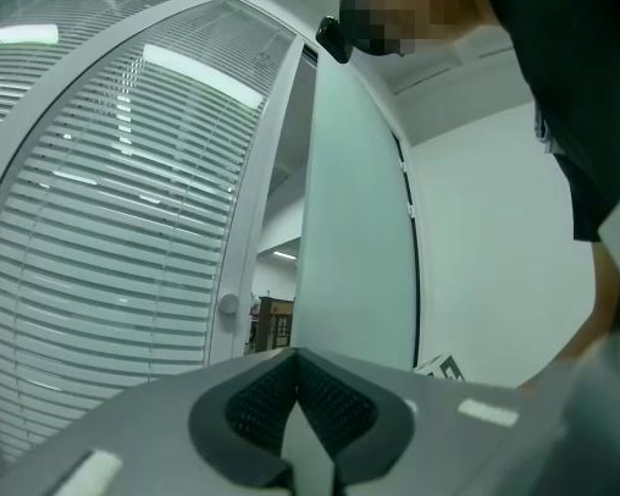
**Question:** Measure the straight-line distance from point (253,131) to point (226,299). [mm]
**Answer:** about 358 mm

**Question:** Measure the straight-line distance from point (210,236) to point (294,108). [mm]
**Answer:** about 2394 mm

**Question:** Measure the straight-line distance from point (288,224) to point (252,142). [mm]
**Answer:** about 2039 mm

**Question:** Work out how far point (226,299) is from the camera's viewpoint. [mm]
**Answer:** about 266 mm

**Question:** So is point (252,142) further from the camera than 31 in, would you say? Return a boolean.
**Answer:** false

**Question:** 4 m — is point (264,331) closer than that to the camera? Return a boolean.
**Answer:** true

